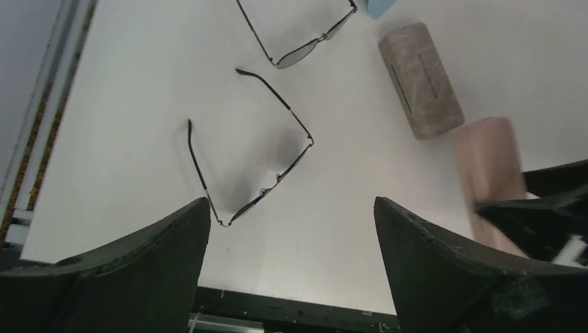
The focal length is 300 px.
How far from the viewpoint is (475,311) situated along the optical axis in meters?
0.067

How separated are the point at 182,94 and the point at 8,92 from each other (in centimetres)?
20.7

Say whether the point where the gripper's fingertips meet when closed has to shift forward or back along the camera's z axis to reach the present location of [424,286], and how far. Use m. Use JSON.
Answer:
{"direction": "back", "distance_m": 0.056}

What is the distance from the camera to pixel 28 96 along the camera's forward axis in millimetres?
388

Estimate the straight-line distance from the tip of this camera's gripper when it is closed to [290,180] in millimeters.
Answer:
254

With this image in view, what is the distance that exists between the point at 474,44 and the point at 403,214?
487 mm

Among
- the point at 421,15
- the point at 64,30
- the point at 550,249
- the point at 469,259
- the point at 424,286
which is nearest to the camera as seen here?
the point at 469,259

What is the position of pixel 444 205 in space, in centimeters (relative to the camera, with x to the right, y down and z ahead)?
(22.0, 5.3, 44.0)

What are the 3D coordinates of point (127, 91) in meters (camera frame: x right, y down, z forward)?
(-0.214, -0.098, 0.376)

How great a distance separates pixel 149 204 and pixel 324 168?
0.229 m

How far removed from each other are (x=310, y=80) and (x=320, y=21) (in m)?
0.091

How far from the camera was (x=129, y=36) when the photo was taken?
15.06 inches

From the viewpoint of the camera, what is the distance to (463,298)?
72 millimetres

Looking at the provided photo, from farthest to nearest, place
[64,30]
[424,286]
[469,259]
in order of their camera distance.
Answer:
[64,30]
[424,286]
[469,259]

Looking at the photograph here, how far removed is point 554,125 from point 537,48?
0.434 ft

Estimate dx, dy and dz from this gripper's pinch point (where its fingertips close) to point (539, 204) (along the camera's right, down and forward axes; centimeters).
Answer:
(21.1, 1.3, 10.4)

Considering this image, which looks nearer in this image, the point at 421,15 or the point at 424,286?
the point at 424,286

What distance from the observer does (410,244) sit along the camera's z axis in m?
0.105

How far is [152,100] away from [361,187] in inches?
11.86

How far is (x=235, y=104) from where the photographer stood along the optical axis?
0.399 meters

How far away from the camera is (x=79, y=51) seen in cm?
38.2

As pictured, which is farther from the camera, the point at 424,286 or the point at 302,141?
the point at 302,141

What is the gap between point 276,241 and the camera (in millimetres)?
393

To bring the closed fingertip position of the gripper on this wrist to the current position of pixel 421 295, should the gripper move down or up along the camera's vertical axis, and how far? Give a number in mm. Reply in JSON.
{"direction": "down", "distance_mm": 23}

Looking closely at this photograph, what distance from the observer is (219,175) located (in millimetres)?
387

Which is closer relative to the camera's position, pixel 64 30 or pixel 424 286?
pixel 424 286

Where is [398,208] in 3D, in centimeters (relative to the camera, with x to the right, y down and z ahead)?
(4.2, 1.6, 12.3)
